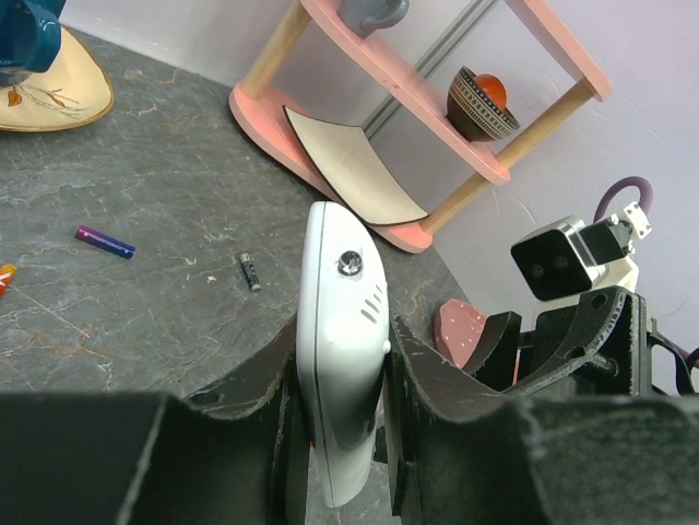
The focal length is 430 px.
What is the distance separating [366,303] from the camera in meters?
0.088

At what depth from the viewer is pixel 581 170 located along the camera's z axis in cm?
69.6

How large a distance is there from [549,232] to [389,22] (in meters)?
0.379

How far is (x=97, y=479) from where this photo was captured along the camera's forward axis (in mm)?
30

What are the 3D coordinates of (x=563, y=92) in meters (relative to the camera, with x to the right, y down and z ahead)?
(0.345, -0.285, 0.709)

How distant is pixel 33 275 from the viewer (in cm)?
29.3

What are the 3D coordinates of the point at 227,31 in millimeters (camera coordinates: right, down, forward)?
(-185, -333, 609)

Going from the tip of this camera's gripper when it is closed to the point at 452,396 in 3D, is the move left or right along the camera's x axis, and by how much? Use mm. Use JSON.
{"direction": "right", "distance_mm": 20}

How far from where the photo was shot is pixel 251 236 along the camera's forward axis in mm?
473

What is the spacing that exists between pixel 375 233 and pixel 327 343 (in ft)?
1.959

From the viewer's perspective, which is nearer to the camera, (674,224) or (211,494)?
(211,494)

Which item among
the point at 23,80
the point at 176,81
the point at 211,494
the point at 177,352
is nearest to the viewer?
the point at 211,494

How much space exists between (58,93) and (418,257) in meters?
0.534

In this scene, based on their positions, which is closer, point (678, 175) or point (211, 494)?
point (211, 494)

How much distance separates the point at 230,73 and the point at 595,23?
581 millimetres

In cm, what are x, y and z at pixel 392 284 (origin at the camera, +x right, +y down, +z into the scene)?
(5.2, 3.1, 61.9)

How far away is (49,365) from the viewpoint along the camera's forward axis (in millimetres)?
266

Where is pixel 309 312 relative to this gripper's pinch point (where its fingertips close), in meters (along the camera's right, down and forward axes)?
(-0.007, -0.010, -0.063)

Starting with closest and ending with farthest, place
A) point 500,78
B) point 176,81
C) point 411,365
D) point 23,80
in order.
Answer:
point 411,365 < point 23,80 < point 176,81 < point 500,78

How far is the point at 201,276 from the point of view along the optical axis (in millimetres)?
393

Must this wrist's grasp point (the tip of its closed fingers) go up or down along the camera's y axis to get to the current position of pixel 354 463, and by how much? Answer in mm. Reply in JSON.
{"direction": "down", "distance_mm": 31}

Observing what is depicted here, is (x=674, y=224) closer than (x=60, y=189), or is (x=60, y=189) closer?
(x=60, y=189)

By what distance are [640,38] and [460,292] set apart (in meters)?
0.476

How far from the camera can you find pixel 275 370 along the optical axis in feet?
0.297

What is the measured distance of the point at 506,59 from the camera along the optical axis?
0.767m

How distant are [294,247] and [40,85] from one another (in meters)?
0.287

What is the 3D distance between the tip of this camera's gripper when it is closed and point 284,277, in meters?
0.330
